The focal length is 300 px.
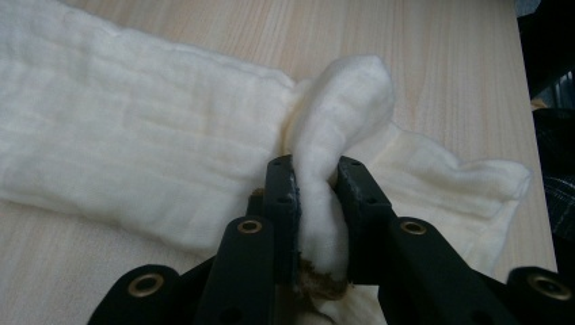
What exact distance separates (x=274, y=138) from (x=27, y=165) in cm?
7.6

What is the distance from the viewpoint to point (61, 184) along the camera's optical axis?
8.7 cm

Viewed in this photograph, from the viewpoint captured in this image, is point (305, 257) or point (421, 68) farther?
point (421, 68)

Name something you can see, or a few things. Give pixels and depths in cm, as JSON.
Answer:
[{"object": "cloth", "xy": [136, 136], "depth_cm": 9.7}]

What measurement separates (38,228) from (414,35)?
18.9 centimetres

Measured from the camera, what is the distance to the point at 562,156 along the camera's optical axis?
0.693 feet

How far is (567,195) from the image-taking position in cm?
20.2

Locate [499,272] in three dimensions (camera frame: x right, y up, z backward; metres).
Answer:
(0.074, -0.039, -0.102)

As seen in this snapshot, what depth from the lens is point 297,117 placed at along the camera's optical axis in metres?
0.113

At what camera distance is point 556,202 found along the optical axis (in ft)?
0.670

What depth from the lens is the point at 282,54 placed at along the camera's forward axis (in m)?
0.141

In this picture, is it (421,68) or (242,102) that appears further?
(421,68)

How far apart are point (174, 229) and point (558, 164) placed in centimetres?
25.9

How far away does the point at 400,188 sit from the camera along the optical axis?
109mm

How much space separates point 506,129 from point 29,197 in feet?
0.653

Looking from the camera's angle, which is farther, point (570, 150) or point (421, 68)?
point (570, 150)

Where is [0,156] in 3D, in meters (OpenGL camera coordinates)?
(-0.087, 0.002, -0.088)

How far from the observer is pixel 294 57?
0.464 ft
